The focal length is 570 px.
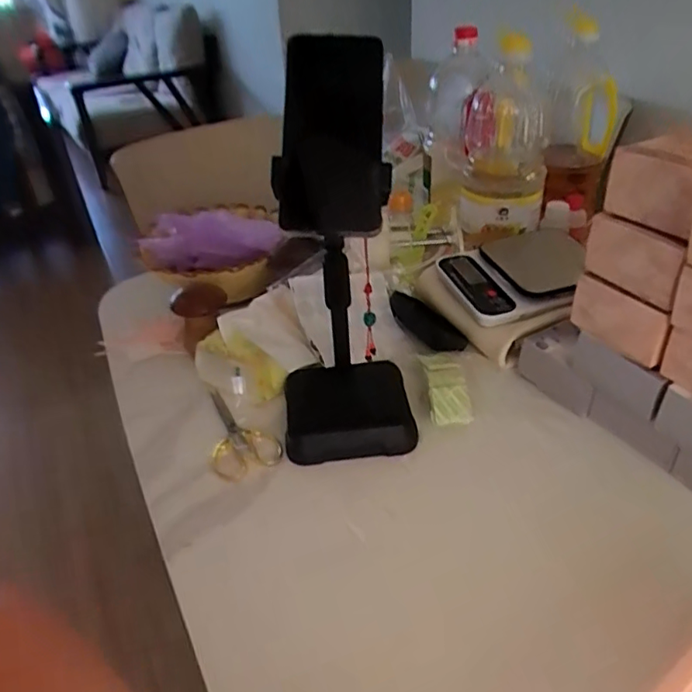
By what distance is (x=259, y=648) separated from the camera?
0.500 m

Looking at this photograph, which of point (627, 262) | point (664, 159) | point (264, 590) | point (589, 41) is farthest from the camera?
point (589, 41)

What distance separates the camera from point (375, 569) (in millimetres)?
522

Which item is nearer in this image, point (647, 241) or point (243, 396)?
point (647, 241)

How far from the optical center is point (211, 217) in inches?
29.67

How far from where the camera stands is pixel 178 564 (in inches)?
18.12

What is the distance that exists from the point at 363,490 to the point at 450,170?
51.5 cm

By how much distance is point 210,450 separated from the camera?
55.2cm

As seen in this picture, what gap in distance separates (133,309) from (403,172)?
0.752 m

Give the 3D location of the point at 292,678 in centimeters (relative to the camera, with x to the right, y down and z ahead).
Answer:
(-4.8, 29.5, 50.6)

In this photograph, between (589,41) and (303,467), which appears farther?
(589,41)

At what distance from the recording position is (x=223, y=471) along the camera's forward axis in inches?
20.71

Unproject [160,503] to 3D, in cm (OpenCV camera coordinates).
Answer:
(-16.4, 13.9, 50.2)

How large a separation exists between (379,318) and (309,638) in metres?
0.341

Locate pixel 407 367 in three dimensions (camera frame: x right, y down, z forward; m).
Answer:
(0.070, 0.024, 0.644)

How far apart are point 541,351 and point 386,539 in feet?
0.780

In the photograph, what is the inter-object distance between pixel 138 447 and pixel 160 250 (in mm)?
323

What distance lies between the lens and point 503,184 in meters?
0.707

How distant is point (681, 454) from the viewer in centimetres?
46.7

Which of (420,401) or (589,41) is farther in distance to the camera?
(589,41)

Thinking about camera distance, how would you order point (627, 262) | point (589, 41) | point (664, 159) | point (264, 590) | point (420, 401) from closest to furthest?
point (664, 159) → point (627, 262) → point (264, 590) → point (420, 401) → point (589, 41)

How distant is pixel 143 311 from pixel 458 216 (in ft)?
1.440

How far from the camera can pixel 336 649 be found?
1.691ft
